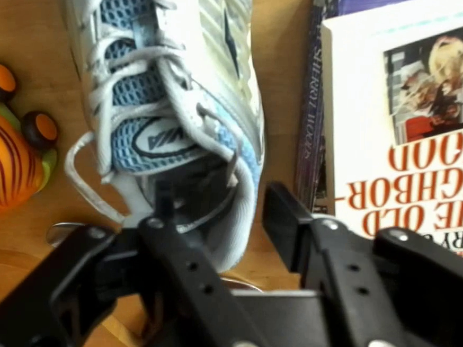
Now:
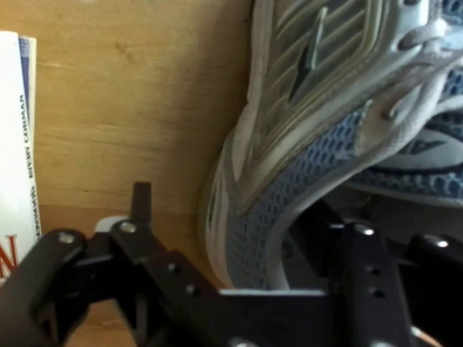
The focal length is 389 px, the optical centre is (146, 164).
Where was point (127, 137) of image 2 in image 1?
out of view
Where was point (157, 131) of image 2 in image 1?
out of view
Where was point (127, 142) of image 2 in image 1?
out of view
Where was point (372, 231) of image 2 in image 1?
on the gripper
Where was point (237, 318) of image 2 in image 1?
on the gripper
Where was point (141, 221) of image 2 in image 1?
on the gripper
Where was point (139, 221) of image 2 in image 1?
on the gripper
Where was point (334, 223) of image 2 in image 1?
on the gripper
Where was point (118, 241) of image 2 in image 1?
on the gripper
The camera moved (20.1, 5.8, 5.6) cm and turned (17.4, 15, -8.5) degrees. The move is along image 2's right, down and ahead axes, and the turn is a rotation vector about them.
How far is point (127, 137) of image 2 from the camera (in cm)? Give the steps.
In image 1: out of view, so can't triangulate
Estimated depth ≈ 22.2 cm
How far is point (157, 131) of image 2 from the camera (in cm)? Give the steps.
In image 1: out of view, so can't triangulate
Estimated depth ≈ 22.1 cm
